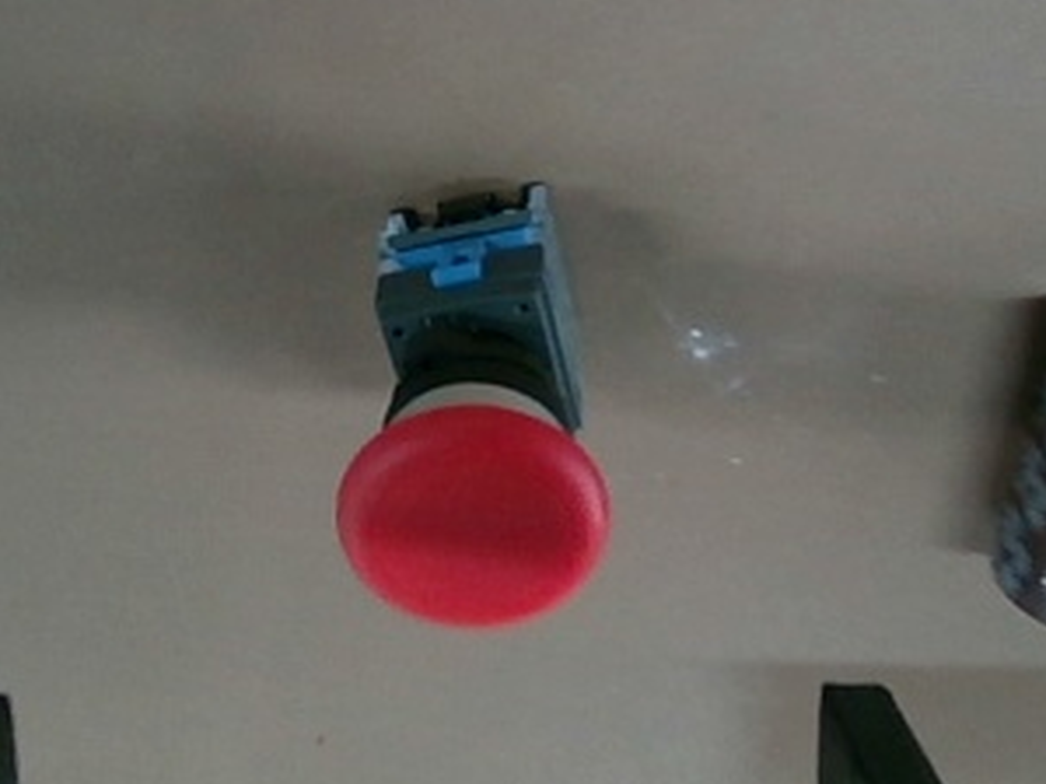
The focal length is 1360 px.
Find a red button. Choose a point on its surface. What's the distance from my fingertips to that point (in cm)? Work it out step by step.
Where the fingertips would meet: at (426, 720), depth ≈ 16.4 cm
Red button: at (474, 509), depth ≈ 19.0 cm
Forward = object depth − fingertip depth = 19.0 − 16.4 = 2.6 cm
Right of the fingertips ≈ 0.5 cm
Down from the fingertips ≈ -2.0 cm
Total distance = √(forward² + right² + down²) = √(2.6² + 0.5² + (-2.0)²) = 3.3 cm
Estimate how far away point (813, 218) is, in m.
0.254
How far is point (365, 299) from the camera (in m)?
0.263
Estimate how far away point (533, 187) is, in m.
0.250
